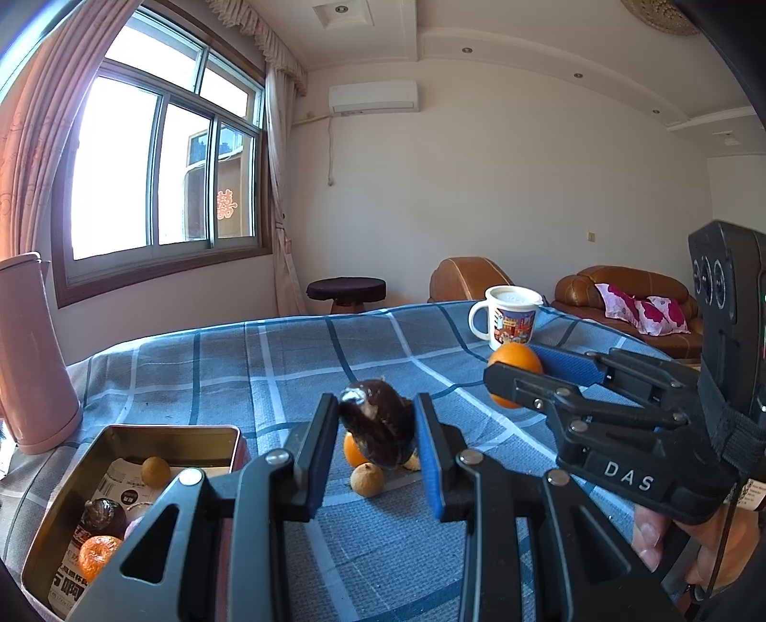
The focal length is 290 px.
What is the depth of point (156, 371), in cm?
31.5
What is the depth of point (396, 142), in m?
2.161
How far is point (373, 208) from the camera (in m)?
2.361
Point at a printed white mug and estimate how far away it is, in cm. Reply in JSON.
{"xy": [512, 307], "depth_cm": 41.2}
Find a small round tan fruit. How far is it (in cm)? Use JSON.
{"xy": [368, 480], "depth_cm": 18.9}
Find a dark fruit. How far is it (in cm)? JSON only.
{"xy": [378, 417], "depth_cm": 10.7}
